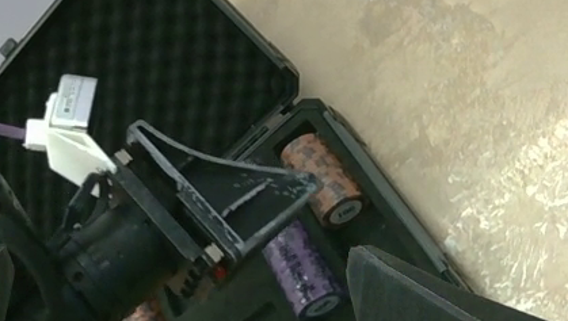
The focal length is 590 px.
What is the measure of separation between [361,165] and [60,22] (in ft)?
0.932

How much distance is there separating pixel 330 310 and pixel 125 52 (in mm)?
279

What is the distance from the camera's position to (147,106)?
1.743 feet

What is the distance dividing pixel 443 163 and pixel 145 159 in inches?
9.72

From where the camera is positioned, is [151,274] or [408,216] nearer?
[151,274]

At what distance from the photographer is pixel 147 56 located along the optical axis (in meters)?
0.517

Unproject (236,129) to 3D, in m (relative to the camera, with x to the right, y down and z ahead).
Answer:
(-0.044, -0.028, 0.536)

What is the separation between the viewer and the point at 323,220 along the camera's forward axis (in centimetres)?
45.5

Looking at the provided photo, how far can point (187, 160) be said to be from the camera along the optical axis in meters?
0.350

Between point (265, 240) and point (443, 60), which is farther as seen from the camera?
point (443, 60)

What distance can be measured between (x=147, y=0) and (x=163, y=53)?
0.049m

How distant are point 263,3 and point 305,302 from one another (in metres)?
0.346

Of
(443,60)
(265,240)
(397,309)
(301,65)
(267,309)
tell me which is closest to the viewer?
(397,309)

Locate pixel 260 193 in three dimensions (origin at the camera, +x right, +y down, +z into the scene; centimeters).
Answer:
(-1.5, 1.9, 35.7)

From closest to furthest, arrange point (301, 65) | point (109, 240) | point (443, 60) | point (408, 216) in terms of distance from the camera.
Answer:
point (109, 240)
point (408, 216)
point (443, 60)
point (301, 65)

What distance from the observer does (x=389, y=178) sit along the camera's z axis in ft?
1.649

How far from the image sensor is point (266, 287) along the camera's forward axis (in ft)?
1.538

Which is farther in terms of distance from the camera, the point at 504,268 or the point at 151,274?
the point at 504,268

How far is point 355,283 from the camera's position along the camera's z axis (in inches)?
5.81

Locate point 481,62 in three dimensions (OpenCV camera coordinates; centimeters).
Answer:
(15.4, -7.8, 49.1)

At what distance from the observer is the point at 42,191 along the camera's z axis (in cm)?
56.0

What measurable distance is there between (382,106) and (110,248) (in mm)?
292

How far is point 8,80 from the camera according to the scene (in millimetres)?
505
